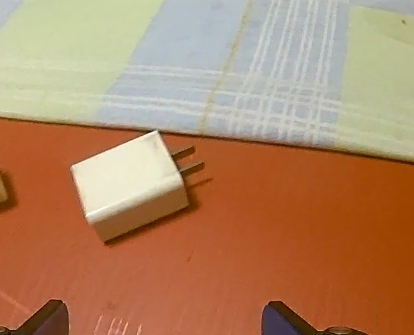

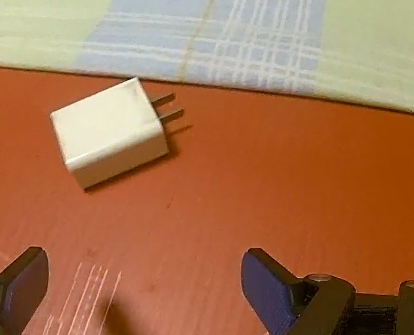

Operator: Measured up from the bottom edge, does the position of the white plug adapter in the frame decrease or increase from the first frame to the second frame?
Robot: increase
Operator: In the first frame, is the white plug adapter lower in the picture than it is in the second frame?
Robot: yes
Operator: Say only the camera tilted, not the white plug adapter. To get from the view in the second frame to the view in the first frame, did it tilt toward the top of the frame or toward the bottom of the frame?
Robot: toward the top of the frame
